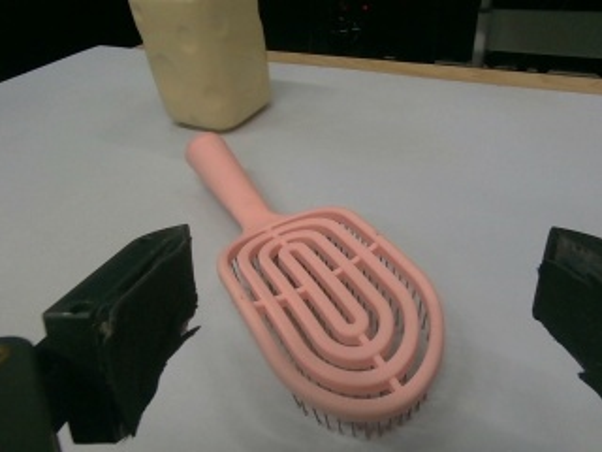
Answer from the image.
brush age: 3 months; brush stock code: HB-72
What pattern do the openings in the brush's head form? They form nested elongated loops, one inside another.
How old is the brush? 3 months
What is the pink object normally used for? It is normally used for brushing and detangling hair.
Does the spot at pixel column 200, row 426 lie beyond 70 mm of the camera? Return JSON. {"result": true}
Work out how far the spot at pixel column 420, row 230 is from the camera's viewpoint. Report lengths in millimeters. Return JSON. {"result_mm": 242}
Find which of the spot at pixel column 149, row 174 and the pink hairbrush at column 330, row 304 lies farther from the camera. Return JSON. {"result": "spot at pixel column 149, row 174"}
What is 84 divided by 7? 84 divided by 7 is 12.
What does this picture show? A pink vented brush lies on a pale tabletop between dark gripper fingers, with a pale yellow object standing behind it.
